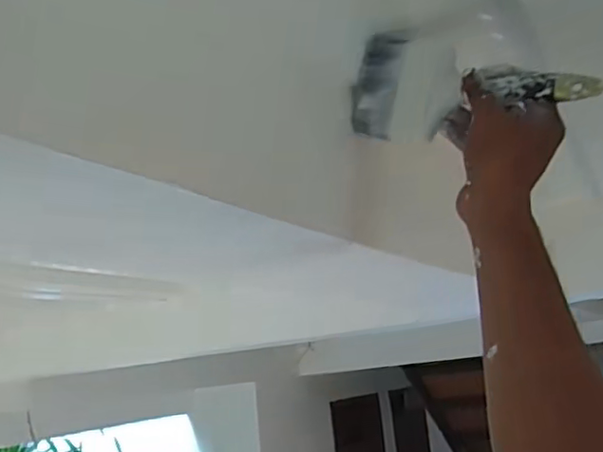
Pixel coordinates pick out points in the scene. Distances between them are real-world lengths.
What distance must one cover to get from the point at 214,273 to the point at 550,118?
54.46 inches

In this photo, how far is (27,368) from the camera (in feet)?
7.140

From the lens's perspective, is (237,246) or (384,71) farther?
(237,246)

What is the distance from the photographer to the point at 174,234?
5.691 ft

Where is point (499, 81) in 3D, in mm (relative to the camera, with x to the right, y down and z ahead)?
(164, -120, 485)

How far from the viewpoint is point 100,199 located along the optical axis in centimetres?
165.5

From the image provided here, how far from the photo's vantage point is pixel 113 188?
65.32 inches

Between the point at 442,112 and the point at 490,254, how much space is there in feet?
0.494

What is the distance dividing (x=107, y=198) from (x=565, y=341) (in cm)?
147.2

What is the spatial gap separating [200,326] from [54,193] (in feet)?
1.780

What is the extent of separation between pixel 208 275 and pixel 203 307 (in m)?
0.095

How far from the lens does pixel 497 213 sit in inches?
16.77

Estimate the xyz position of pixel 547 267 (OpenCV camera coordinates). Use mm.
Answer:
(168, 28, 398)

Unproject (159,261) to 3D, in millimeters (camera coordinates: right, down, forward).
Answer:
(-408, 102, 1747)

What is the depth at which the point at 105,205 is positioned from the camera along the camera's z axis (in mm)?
1664

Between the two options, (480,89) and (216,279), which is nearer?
(480,89)

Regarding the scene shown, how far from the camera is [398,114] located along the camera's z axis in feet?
1.769

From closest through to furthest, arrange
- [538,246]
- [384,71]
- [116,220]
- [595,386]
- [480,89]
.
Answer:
[595,386] → [538,246] → [480,89] → [384,71] → [116,220]

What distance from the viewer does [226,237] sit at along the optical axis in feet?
5.744

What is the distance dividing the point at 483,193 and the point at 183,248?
1.386 m

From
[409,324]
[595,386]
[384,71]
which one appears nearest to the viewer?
[595,386]

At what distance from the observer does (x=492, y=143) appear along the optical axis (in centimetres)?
43.8

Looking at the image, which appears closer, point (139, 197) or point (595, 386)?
point (595, 386)
